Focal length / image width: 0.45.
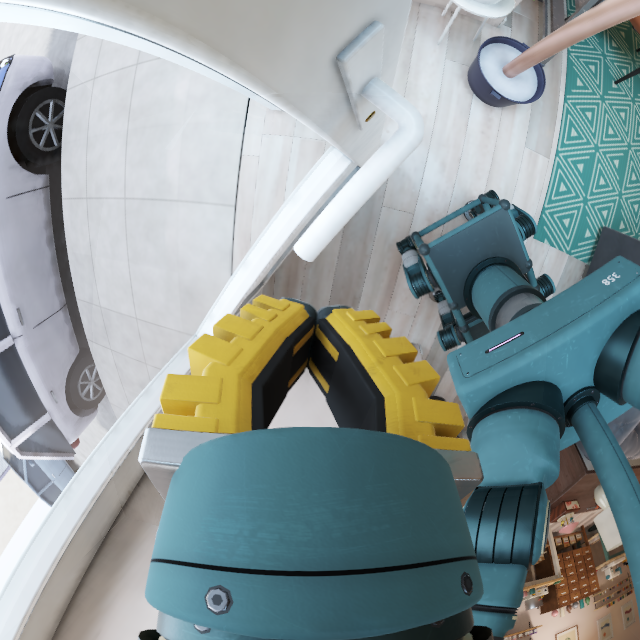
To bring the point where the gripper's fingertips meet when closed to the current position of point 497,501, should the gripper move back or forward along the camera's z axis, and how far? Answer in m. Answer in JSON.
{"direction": "forward", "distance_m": 0.131}

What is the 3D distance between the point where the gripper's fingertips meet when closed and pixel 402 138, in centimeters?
14.2

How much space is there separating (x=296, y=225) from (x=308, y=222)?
0.511 metres

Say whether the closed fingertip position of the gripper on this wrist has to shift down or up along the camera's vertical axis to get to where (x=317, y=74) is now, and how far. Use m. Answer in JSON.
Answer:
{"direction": "up", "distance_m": 0.120}

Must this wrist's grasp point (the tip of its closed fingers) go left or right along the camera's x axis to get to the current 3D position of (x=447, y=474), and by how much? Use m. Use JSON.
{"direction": "right", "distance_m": 0.028}

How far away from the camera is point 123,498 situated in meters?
0.506

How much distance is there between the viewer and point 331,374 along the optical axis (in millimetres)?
107

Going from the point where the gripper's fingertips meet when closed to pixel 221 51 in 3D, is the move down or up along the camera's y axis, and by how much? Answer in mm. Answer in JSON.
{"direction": "up", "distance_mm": 77}

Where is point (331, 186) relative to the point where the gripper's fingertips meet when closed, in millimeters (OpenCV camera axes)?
(29, -303, 471)

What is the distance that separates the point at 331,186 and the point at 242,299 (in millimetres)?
382

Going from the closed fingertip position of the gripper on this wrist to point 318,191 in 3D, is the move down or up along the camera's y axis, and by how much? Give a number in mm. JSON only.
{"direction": "up", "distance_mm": 288}

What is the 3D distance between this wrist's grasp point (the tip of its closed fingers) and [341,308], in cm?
2.0

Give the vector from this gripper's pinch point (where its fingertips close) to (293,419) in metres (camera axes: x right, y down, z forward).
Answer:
(-0.082, 0.308, 0.772)

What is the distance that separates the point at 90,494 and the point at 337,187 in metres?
1.171

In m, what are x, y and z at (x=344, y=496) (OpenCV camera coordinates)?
(0.003, 0.024, 0.035)

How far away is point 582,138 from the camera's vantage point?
0.748 metres

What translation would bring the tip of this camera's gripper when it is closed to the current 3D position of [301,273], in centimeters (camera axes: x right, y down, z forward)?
(-8.4, -22.9, 123.0)

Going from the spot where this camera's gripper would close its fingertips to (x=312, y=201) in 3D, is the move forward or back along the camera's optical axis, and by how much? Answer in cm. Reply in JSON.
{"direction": "forward", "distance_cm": 47.8}

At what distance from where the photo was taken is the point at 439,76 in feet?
2.670

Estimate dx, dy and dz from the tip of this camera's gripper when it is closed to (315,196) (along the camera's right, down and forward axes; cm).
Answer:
(-0.6, -27.9, 47.2)
